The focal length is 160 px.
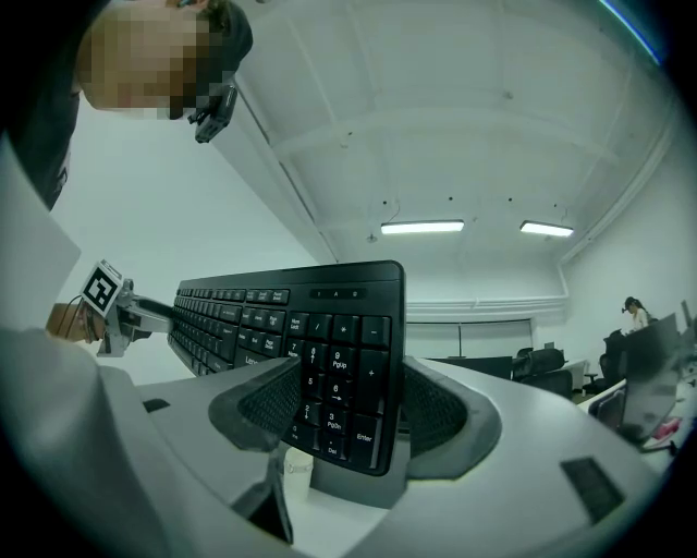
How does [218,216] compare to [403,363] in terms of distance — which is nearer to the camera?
[403,363]

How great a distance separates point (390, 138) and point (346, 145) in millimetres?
622

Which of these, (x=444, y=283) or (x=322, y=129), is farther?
(x=444, y=283)

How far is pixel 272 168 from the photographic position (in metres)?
1.893

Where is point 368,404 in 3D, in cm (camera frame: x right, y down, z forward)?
(1.0, 7.9, 8.8)

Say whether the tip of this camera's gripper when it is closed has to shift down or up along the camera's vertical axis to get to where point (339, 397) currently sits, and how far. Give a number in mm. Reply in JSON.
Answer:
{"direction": "down", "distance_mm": 25}

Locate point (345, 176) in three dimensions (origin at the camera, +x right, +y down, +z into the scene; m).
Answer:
(-0.090, -1.512, 2.207)

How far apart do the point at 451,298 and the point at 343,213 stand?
2542 mm

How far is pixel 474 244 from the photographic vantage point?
2.838 m

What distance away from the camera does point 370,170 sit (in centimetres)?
208.2

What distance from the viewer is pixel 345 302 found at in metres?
0.112

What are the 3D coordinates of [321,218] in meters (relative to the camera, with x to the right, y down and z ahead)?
(-0.571, -1.135, 3.001)

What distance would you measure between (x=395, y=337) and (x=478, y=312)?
342.8cm

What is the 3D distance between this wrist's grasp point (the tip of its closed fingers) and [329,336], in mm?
16

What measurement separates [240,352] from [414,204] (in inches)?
113.46

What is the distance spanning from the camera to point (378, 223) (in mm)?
2909

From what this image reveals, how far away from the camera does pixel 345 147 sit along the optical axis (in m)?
1.515

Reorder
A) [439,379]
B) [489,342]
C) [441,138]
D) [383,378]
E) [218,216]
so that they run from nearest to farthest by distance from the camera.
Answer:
[439,379]
[383,378]
[218,216]
[441,138]
[489,342]

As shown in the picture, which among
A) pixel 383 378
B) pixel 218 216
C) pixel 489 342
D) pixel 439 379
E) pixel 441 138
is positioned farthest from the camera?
pixel 489 342

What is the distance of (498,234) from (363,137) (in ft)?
9.594

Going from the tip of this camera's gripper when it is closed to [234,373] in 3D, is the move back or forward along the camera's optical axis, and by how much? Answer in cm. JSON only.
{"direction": "back", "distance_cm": 3.6}

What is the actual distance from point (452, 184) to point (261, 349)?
282.6 cm

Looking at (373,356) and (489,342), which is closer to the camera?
(373,356)

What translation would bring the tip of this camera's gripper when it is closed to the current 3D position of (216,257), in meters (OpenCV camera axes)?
(-1.069, -0.215, 0.978)

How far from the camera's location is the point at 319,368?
10.1 centimetres

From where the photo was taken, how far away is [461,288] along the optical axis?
9.237 ft

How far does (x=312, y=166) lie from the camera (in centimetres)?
210.3
